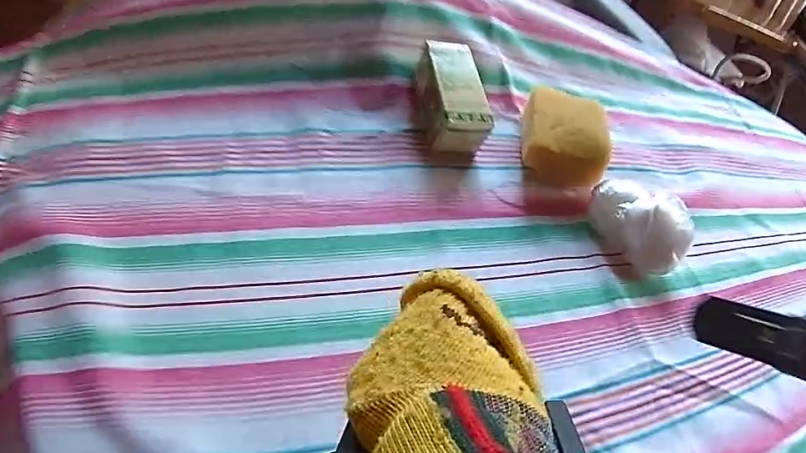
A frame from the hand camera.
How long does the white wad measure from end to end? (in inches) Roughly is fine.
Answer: 3 in
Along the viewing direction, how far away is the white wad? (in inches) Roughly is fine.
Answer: 11 in
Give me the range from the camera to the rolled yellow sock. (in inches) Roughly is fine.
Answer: 3 in
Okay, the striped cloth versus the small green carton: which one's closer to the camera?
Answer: The striped cloth
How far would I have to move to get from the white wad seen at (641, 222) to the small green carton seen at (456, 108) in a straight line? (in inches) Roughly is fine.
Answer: 5 in
